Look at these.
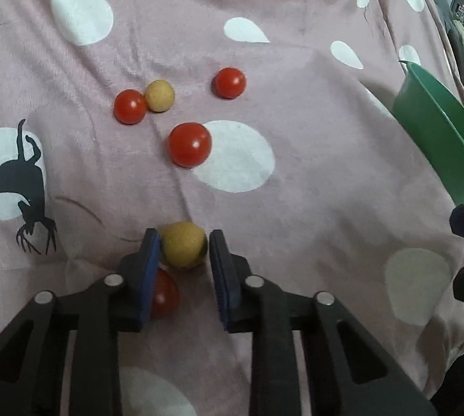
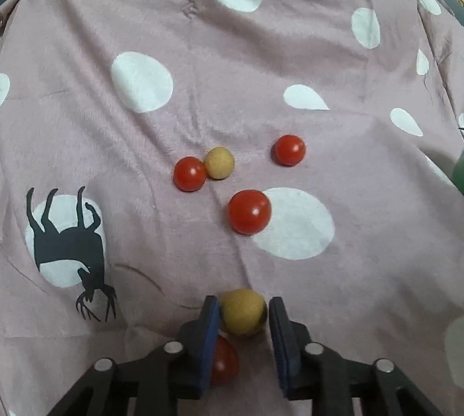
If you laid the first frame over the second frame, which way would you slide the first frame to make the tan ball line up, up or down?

Down.

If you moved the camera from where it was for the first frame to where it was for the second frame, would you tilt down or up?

Up.

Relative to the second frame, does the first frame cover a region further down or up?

Down.

